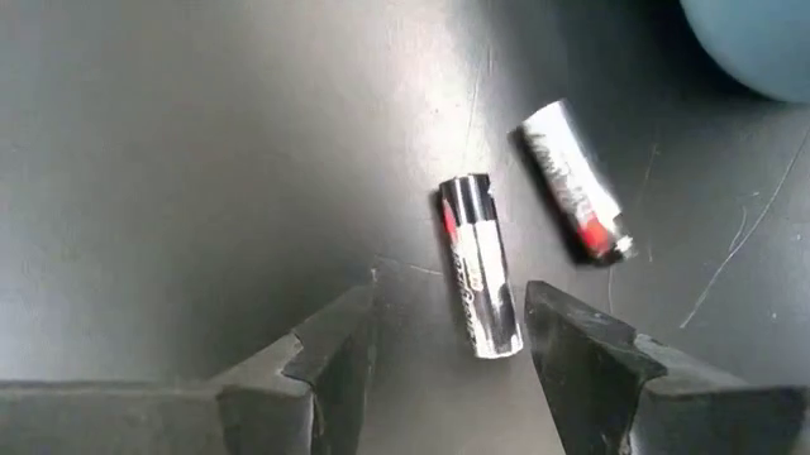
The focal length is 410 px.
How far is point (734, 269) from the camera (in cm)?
13.6
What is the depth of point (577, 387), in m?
0.078
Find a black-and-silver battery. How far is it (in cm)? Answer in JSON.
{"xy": [468, 202], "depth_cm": 11.2}
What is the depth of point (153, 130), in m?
0.125
